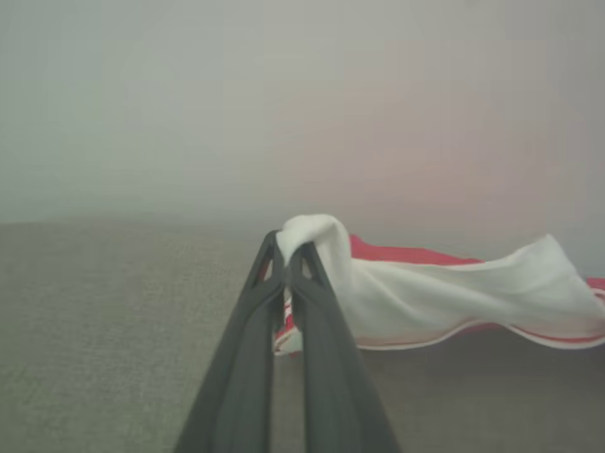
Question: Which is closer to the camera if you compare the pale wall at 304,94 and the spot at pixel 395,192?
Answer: I'd say the pale wall at 304,94.

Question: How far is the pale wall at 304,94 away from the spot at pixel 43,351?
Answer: That's roughly 341 mm.

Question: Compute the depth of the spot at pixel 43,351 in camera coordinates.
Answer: Roughly 210 mm from the viewpoint.

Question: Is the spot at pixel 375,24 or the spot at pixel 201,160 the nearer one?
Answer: The spot at pixel 375,24 is closer to the camera.

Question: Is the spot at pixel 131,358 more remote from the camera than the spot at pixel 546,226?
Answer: No.

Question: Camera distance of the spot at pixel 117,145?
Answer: Its depth is about 416 mm.

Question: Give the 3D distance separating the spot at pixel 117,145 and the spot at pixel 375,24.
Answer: Close to 359 mm.

